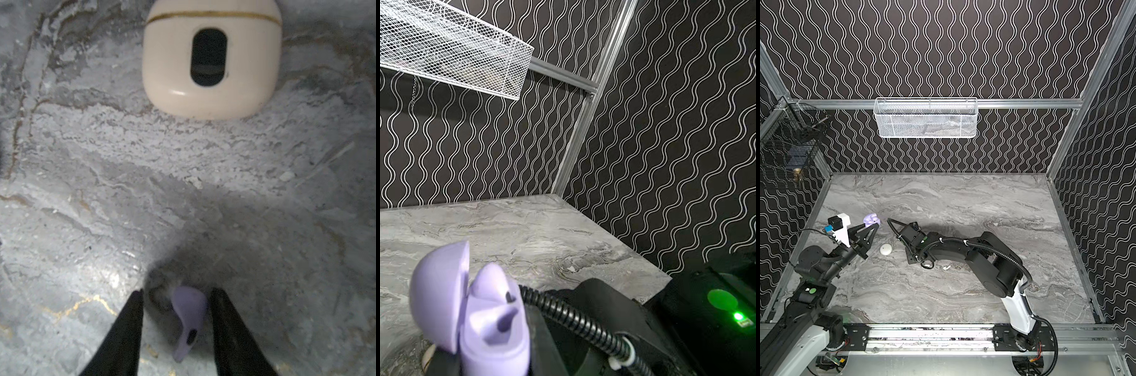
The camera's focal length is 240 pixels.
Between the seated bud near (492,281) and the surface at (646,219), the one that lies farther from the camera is the surface at (646,219).
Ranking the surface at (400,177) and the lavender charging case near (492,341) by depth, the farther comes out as the surface at (400,177).
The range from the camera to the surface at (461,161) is 64 cm.
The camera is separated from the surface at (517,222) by 69 cm.
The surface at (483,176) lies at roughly 72 cm from the camera.
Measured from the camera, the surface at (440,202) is 63 cm away.
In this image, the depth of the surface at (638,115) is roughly 88 cm.
